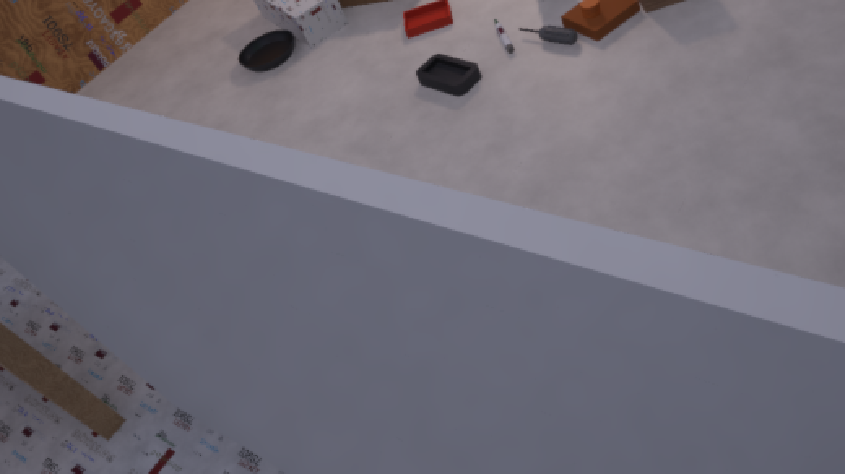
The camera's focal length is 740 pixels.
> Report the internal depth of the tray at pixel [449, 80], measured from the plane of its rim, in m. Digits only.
0.008
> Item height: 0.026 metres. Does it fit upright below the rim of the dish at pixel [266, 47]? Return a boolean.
false
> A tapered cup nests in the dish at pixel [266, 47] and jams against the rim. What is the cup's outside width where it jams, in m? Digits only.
0.089
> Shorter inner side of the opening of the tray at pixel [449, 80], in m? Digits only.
0.030
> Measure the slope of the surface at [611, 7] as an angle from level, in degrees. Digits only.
1
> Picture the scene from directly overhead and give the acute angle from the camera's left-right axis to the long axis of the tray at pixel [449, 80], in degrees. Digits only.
43
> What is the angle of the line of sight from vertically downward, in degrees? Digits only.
46
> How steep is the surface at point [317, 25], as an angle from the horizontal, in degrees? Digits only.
90
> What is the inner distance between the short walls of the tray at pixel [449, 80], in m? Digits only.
0.064
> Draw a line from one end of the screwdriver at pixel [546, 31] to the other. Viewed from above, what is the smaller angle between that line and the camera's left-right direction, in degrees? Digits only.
39
